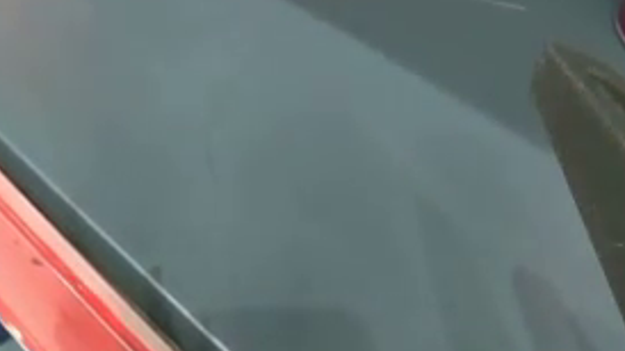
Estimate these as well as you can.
Query: Give the depth of the point at [322, 90] relative to the camera.
Result: ~28.3 cm.
Query: How far is the point at [605, 19] to the point at [7, 5]?
Result: ~24.9 cm.
Query: distance from the point at [623, 188] to the point at [124, 324]?
Result: ~16.8 cm.
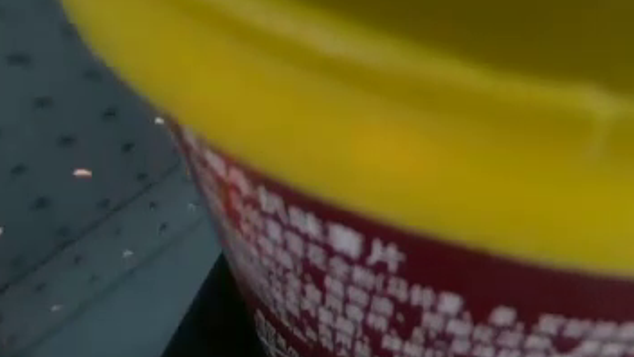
Query: Give the depth of the point at [105, 260] relative to the camera.
Result: ~35.1 cm.
Query: How far is the point at [44, 15] to the point at [137, 148]?
Result: ~9.3 cm.
Query: distance from the point at [36, 123] to the point at [105, 260]?
Result: ~10.2 cm.
